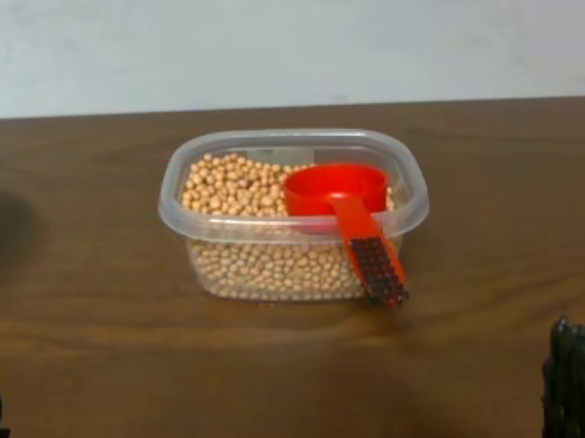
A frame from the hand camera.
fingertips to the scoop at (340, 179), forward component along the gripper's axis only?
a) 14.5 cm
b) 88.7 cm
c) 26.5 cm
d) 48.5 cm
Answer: c
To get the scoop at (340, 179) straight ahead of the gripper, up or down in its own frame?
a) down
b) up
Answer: a
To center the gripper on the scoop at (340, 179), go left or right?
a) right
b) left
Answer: a
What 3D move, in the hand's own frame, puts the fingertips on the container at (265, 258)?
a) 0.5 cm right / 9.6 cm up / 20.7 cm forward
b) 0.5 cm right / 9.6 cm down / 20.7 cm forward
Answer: b
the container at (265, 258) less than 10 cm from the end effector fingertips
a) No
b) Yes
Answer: a
